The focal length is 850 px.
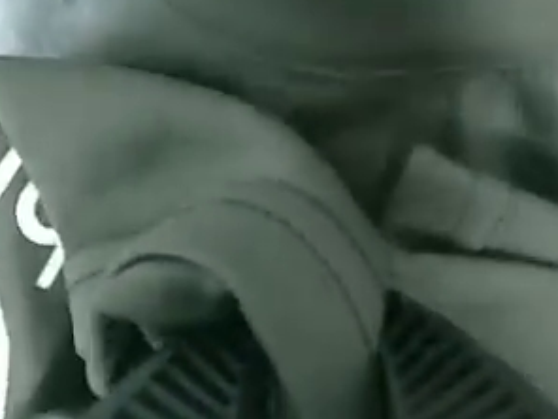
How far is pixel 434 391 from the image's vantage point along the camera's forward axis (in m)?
0.107

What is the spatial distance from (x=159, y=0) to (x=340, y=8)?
3.2 cm

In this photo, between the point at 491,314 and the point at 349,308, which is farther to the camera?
the point at 491,314

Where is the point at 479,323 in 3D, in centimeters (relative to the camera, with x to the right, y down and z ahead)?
(3.5, 2.0, 14.6)

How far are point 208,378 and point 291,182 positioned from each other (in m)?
0.036

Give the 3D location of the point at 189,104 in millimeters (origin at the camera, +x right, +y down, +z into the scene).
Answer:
(-14, -17, 138)

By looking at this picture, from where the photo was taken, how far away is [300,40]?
0.473ft

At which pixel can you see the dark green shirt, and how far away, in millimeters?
[526, 212], 142 millimeters

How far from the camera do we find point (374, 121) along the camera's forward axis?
0.480 feet

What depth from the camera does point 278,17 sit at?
0.144 m

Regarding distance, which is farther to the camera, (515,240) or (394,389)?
(515,240)

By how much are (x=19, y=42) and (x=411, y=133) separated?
0.082 metres

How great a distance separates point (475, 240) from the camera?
145 mm

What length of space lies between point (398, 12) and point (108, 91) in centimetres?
4.9

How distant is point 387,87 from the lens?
145 mm

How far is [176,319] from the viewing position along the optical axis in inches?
4.82

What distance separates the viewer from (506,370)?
10.8cm

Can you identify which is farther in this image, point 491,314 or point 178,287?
point 491,314
